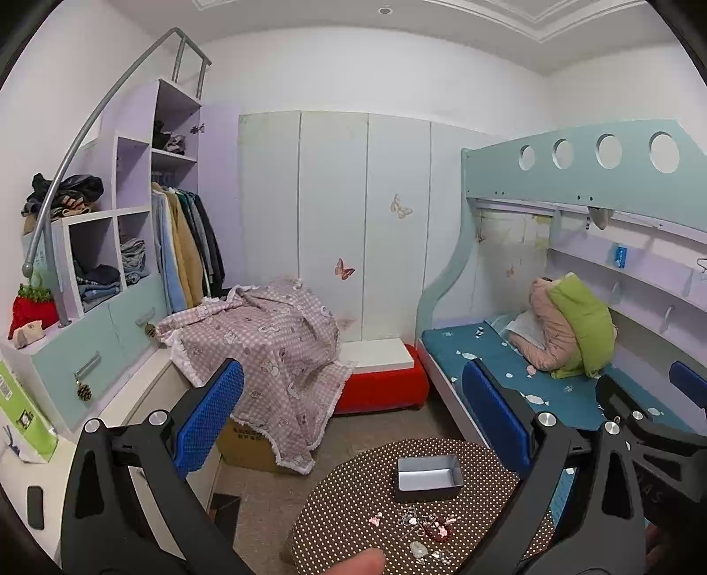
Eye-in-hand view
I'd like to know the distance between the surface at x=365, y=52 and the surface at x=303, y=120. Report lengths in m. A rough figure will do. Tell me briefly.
Somewhere around 0.6 meters.

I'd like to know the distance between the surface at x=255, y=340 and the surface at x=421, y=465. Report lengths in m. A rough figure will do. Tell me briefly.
Somewhere around 0.7 meters.

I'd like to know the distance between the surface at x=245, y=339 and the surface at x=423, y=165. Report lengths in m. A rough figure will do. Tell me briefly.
Somewhere around 1.4 meters.

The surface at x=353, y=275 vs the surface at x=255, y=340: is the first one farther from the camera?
yes

